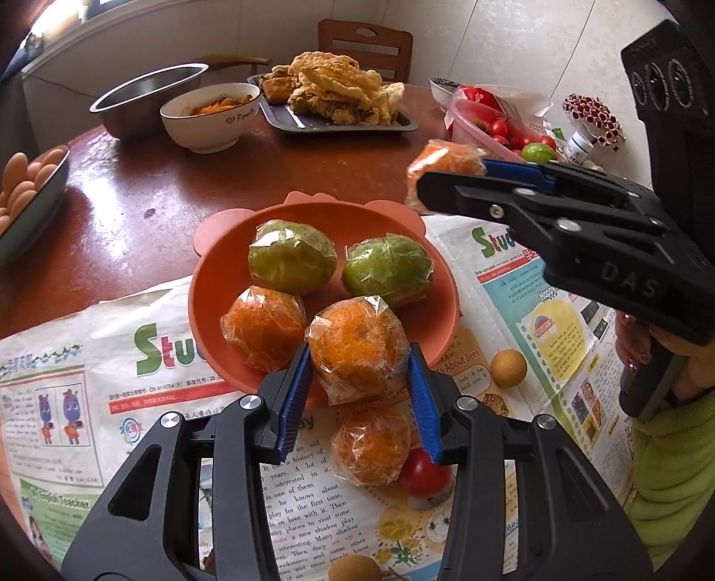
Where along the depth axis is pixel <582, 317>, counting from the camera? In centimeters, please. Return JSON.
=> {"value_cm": 21.9}
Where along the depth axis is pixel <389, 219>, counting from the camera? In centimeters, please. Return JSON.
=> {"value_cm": 19.0}
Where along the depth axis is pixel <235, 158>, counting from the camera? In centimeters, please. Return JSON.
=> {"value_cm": 24.4}
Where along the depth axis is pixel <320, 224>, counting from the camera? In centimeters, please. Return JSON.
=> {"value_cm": 18.9}
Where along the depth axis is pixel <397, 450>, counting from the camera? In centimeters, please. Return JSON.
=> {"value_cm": 10.4}
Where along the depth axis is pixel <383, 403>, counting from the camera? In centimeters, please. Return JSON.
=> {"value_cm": 14.4}
